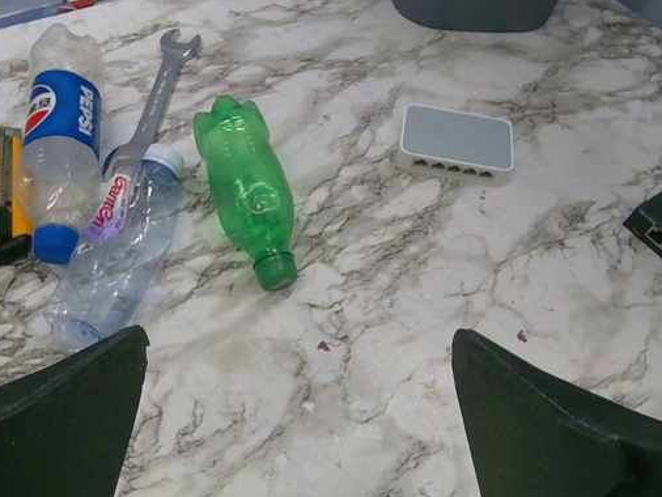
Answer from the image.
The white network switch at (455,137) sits 18.8 in from the camera.
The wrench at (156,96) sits 20.0 in from the camera.
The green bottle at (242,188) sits 15.3 in from the camera.
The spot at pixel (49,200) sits 15.0 in from the camera.
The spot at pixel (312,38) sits 23.2 in from the camera.
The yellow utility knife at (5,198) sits 16.1 in from the camera.
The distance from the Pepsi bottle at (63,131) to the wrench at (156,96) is 4.9 in.
